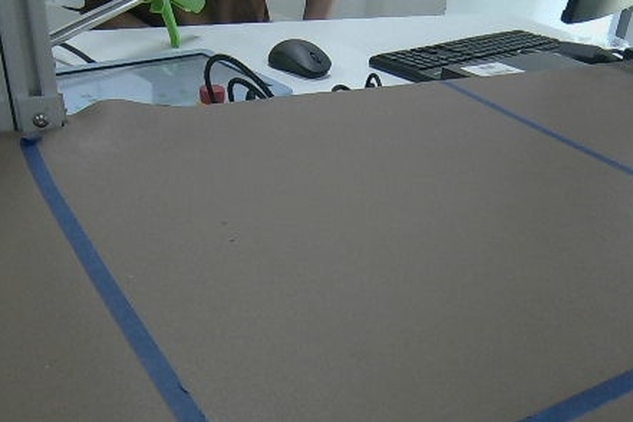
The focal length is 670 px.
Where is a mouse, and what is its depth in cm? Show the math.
Pixel: (293, 55)
Endpoints: (273, 48), (329, 67)
Size in the image = √((329 − 273)² + (67 − 48)²) = 59 px
Physical size ≈ 8.7 cm
Depth = focal length × physical size ÷ size in the image = 670 × 8.7 ÷ 59 = 98.8 cm
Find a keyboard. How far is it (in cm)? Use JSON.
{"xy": [424, 62], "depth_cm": 103.6}
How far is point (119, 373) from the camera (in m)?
0.273
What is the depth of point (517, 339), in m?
0.320
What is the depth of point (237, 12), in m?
1.444
